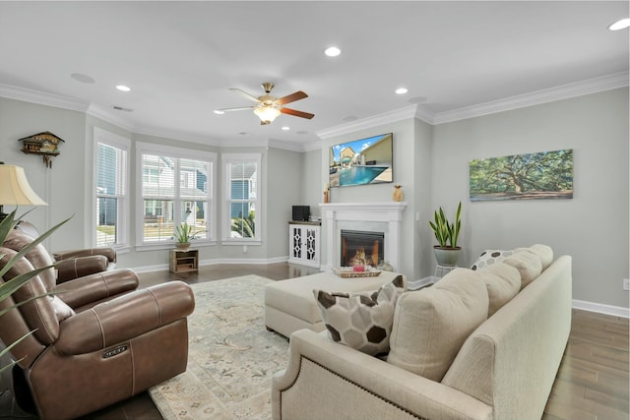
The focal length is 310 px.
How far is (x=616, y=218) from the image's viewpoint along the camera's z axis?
3.45 meters

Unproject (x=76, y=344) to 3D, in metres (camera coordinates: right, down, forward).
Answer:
(-1.18, 0.66, 1.53)

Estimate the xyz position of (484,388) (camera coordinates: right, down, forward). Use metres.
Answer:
(0.48, 0.51, 0.88)

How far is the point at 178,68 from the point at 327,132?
2923 millimetres

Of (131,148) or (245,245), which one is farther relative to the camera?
(245,245)

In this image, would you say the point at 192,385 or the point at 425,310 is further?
the point at 192,385

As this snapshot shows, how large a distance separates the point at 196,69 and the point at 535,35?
3.22 m

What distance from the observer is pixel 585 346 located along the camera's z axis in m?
2.67

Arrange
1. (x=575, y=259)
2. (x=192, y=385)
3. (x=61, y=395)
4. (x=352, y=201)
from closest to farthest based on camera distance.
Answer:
(x=61, y=395) → (x=192, y=385) → (x=575, y=259) → (x=352, y=201)

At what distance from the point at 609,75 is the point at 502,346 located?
162 inches

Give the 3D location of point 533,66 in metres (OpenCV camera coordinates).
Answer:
(2.27, -1.50, 3.24)

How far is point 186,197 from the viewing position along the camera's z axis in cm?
620

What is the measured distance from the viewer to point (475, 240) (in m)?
4.48

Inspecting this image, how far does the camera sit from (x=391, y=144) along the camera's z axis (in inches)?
188

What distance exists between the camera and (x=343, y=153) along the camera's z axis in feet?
17.9

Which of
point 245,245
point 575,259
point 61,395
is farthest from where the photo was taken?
point 245,245

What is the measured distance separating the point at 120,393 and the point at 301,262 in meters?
4.82

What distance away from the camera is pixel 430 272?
16.0ft

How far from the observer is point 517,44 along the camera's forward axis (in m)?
2.81

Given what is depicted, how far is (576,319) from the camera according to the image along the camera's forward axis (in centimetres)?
337

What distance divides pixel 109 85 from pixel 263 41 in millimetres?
2218

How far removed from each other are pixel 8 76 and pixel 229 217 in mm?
3942

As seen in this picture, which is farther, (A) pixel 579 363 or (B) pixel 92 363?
(A) pixel 579 363
